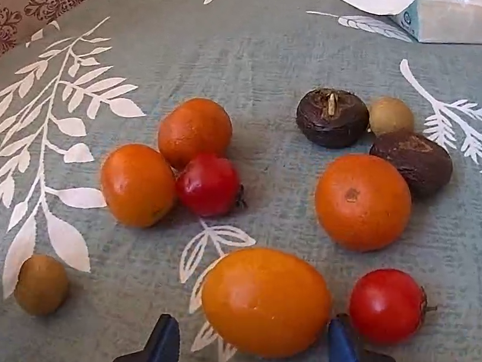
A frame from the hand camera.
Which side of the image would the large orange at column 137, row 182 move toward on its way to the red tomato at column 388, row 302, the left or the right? Right
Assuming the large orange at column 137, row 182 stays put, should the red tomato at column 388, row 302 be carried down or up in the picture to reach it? Up
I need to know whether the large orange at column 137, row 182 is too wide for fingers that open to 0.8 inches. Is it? Yes
